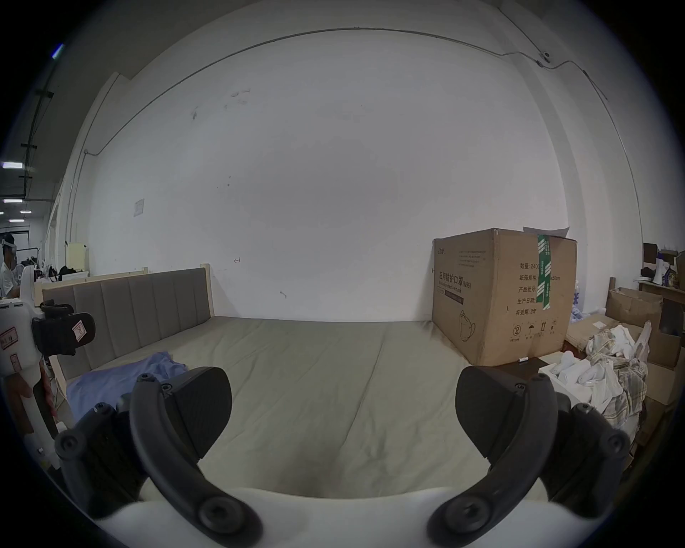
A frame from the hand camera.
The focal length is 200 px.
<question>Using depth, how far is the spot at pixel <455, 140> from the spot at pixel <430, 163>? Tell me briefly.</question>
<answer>About 292 mm apart.</answer>
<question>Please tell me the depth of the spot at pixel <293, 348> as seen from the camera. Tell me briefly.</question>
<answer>That's 852 mm.</answer>
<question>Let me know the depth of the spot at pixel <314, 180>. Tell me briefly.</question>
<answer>Looks like 1177 mm.</answer>
